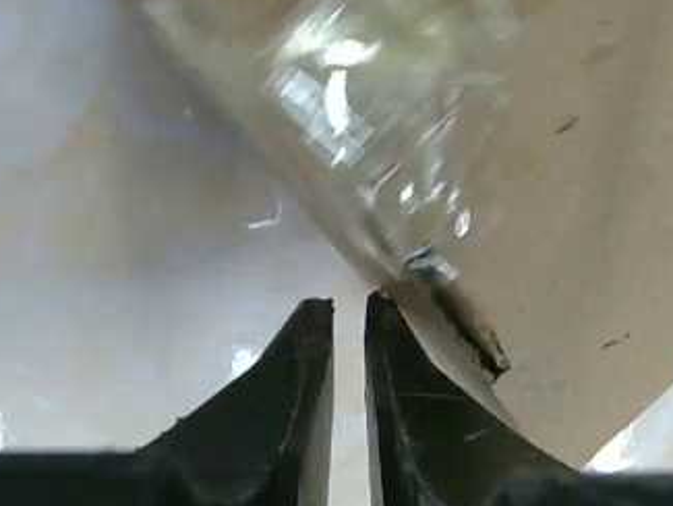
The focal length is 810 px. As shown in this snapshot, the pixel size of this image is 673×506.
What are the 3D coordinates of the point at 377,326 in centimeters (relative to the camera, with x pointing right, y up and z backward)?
(0.7, -1.1, -12.9)

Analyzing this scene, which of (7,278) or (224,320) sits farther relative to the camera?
(224,320)

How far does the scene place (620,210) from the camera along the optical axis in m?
0.128

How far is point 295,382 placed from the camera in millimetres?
103

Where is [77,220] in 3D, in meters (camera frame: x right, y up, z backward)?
(-0.046, 0.006, -0.145)

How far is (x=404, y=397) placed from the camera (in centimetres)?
9.8

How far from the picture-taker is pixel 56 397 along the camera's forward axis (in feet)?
0.525

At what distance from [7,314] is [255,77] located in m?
0.076

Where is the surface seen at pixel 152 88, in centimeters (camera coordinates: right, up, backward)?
(-3.2, 2.9, -13.9)

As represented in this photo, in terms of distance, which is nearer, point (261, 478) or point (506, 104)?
point (261, 478)

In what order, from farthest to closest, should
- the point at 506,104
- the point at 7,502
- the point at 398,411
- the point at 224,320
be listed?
1. the point at 224,320
2. the point at 506,104
3. the point at 398,411
4. the point at 7,502

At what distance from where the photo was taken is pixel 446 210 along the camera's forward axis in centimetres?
11.9

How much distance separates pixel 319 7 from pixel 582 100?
0.141 ft

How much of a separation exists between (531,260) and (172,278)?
70 mm

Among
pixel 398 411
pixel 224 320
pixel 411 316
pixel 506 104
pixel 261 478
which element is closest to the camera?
pixel 261 478

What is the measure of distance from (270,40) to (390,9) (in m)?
0.016

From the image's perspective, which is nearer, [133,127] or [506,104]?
[506,104]

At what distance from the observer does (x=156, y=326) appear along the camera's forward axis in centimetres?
16.3

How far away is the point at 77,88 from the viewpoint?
0.134 meters

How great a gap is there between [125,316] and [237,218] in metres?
0.029

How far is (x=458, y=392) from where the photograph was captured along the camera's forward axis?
9.9 centimetres

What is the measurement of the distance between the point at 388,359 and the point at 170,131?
6.1cm

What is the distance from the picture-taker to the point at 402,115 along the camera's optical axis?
108 millimetres
